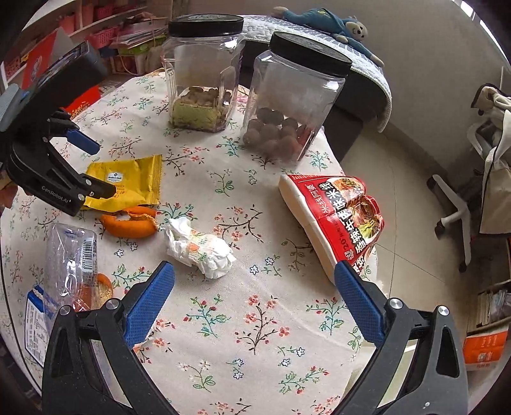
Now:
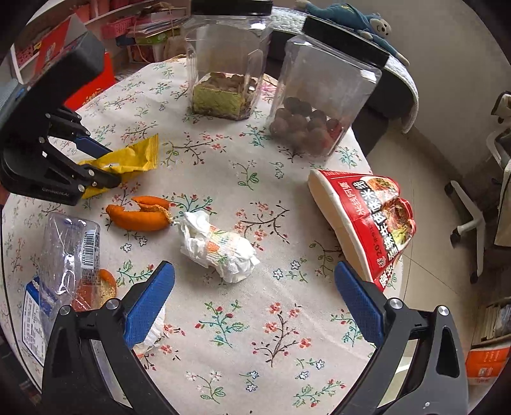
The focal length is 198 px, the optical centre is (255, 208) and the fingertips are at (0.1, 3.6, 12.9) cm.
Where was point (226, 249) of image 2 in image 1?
[205, 249]
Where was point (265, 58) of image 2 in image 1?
[238, 72]
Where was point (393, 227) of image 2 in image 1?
[359, 223]
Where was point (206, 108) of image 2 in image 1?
[185, 122]
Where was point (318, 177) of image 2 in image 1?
[287, 181]
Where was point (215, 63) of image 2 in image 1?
[192, 80]
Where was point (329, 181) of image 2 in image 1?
[296, 184]
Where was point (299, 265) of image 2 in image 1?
[273, 261]
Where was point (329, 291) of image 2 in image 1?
[303, 283]
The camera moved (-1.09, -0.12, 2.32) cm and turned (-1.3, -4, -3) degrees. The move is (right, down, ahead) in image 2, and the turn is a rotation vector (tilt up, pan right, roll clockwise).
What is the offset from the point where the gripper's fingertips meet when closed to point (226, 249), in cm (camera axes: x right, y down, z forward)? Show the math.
Match in image 1: (205, 249)
Lens distortion: small
Without the rotation = (205, 249) rotated by (1.3, 4, 3) degrees = (218, 241)
Parallax in x = 218 − 226 = -8 px, too small to triangulate
Depth ≈ 13.4 cm
Right of the camera = (x − centre x) × depth ÷ focal length = (226 − 255) × 13.4 ÷ 198 = -2.0 cm
Down from the camera = (y − centre y) × depth ÷ focal length = (249 − 208) × 13.4 ÷ 198 = 2.8 cm
Offset = (right, down, depth) − fingertips = (-2.0, 2.8, 13.4) − (0.1, 3.6, 12.9) = (-2.1, -0.8, 0.5) cm
Between the fingers? maybe
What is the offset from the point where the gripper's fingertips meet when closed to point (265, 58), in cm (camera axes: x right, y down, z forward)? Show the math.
Match in image 1: (238, 72)
Lens distortion: too large to triangulate
Depth ≈ 19.4 cm
Right of the camera ≈ 1.2 cm
Down from the camera ≈ -18.8 cm
Offset = (right, down, depth) − fingertips = (1.2, -18.8, 19.4) − (0.1, 3.6, 12.9) = (1.1, -22.4, 6.5) cm
Between the fingers? no
